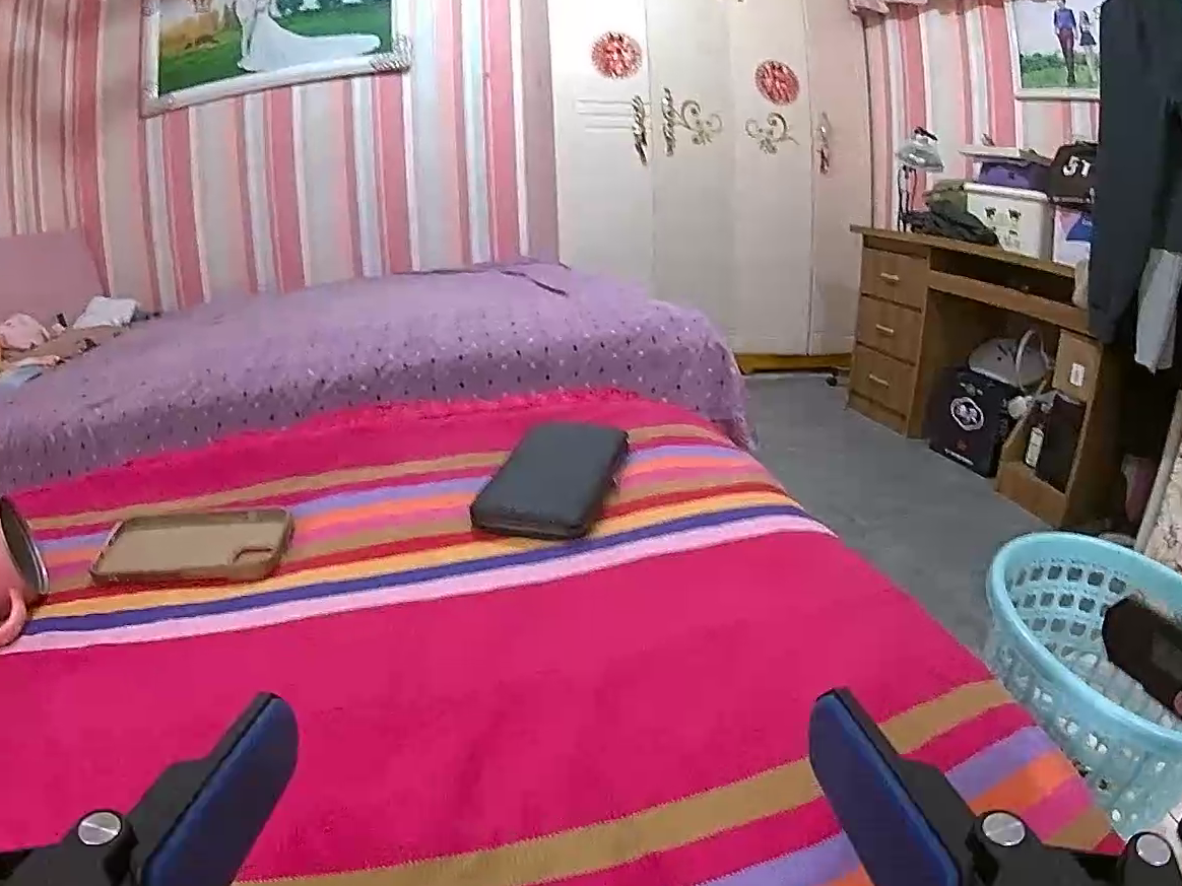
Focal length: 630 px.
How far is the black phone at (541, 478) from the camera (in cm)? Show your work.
Real size ≈ 8.7 cm
Endpoints: (492, 475), (617, 485)
Size in the image = √((617 - 492)² + (485 - 475)²) = 125 px
Distance = focal length × real size / size in the image = 630 × 8.7 / 125 = 43.8 cm
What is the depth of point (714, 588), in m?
0.34
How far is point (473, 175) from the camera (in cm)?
267.0
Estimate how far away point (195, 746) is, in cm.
23.7
